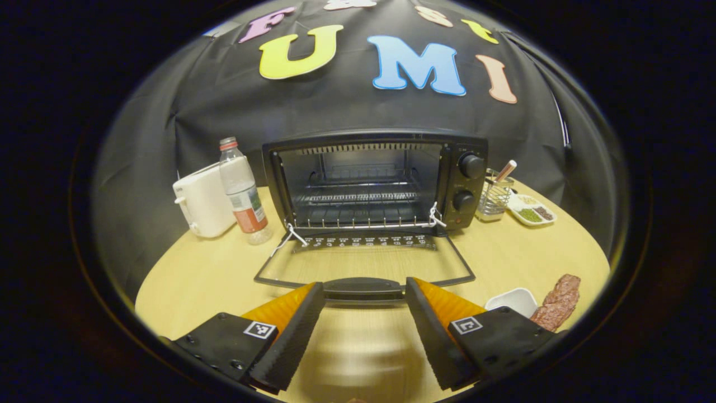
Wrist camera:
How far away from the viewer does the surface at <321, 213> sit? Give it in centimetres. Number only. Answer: 34.5
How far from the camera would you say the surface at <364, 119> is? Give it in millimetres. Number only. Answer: 523
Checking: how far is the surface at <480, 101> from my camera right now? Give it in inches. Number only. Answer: 17.8
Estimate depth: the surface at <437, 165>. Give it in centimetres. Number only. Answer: 25.5
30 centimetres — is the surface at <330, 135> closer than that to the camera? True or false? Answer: true
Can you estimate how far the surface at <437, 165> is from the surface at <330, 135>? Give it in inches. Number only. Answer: 6.6
